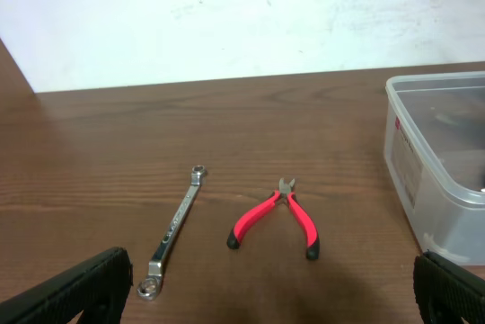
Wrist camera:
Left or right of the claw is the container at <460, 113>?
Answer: Right!
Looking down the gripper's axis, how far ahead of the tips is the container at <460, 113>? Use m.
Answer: Something like 0.253 metres.
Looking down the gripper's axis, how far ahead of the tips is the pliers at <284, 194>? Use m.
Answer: 0.205 metres ahead.
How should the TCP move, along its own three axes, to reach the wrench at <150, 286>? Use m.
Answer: Move the gripper 0.108 metres left, 0.139 metres down and 0.111 metres forward.
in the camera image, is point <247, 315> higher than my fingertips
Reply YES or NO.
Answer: NO.
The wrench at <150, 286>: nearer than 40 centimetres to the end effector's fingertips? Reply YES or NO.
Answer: YES
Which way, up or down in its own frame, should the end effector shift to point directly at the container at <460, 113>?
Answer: Move the gripper down.
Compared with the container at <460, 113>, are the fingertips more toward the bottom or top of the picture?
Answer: The fingertips are closer to the bottom edge than the container at <460, 113>.
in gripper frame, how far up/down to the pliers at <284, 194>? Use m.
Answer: You'd move 0.103 metres down.
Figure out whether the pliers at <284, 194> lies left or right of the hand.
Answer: Right, no doubt.
